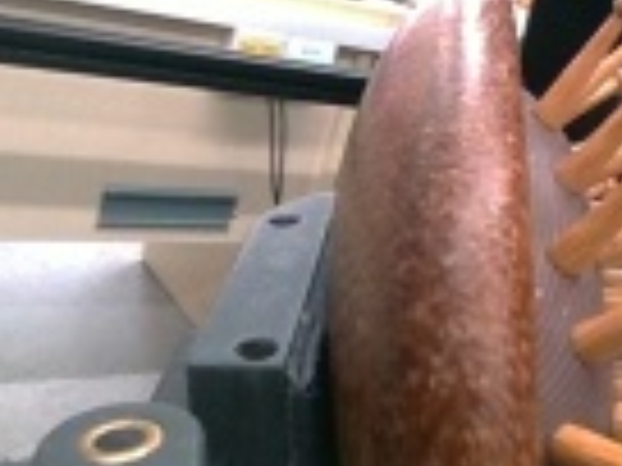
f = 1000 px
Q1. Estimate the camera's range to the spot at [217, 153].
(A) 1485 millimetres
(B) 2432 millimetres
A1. A

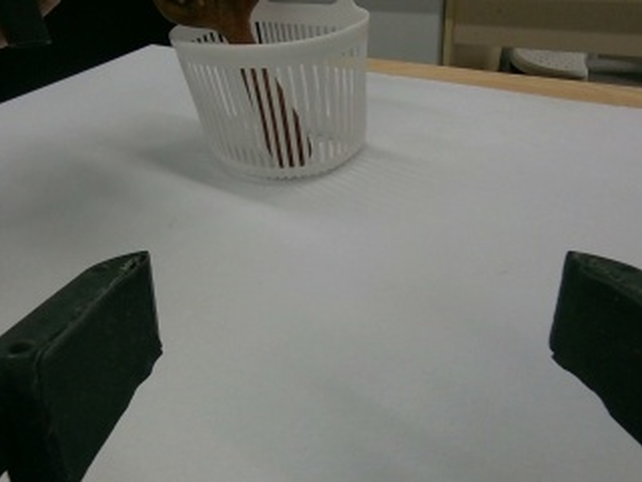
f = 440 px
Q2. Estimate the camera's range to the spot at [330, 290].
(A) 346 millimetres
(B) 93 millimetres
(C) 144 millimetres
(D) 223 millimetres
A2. D

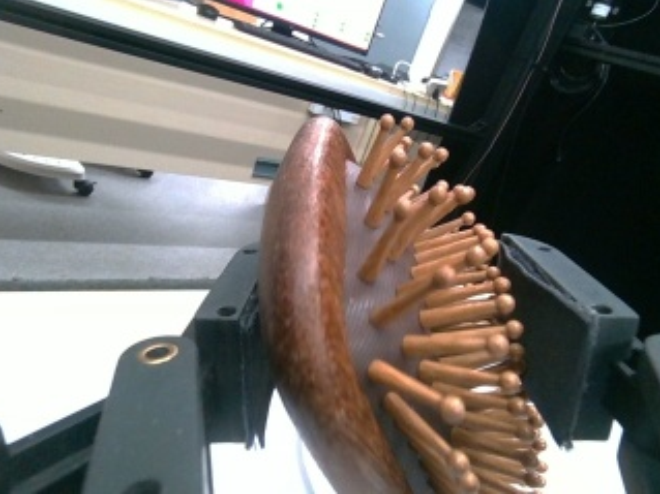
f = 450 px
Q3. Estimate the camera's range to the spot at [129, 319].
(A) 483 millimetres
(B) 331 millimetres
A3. B

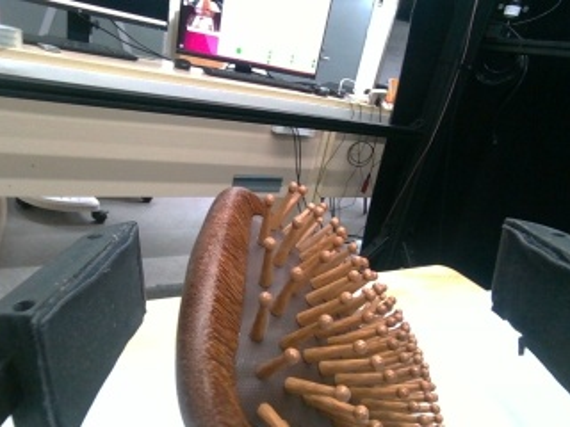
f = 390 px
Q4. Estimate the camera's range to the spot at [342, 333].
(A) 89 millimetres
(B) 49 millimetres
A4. A

